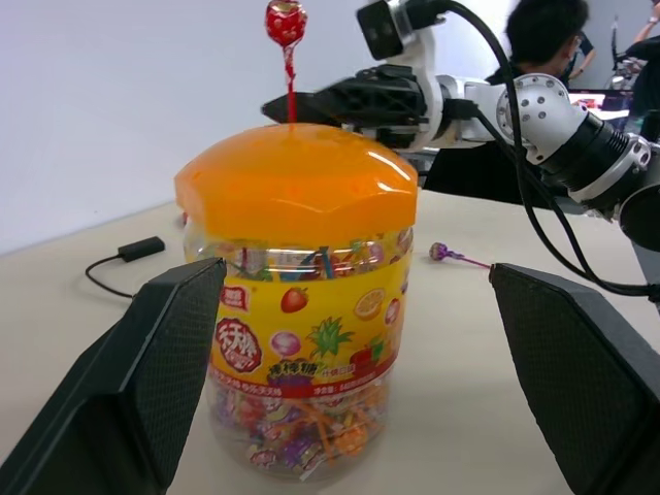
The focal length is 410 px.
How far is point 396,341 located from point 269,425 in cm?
9.3

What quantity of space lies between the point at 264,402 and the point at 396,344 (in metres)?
0.09

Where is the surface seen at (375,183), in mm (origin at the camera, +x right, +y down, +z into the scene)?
(22, -31, 194)

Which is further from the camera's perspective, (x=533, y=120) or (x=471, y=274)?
(x=471, y=274)

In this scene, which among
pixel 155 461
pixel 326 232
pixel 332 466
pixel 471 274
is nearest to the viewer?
pixel 155 461

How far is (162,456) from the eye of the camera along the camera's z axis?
0.07 metres

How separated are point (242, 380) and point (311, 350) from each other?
0.05 metres

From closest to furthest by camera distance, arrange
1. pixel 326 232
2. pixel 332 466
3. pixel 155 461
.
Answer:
pixel 155 461
pixel 326 232
pixel 332 466

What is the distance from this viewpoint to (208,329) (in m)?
0.09

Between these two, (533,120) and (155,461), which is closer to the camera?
(155,461)

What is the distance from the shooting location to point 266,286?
7.93 inches

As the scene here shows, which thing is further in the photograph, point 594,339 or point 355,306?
point 355,306

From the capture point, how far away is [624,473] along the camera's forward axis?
0.06m

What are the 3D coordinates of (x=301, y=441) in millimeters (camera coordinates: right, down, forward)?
(-17, 121, 252)

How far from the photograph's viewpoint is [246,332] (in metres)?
0.21

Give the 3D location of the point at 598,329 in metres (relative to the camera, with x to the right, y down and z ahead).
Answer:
(0.044, 0.013, 0.065)

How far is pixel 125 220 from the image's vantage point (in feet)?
2.16

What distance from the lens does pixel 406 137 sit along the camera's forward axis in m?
0.29

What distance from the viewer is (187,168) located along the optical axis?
223mm

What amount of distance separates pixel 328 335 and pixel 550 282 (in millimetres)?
147

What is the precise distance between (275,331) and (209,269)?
12.4 cm

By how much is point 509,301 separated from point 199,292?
0.07m

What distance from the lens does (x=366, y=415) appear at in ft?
0.87
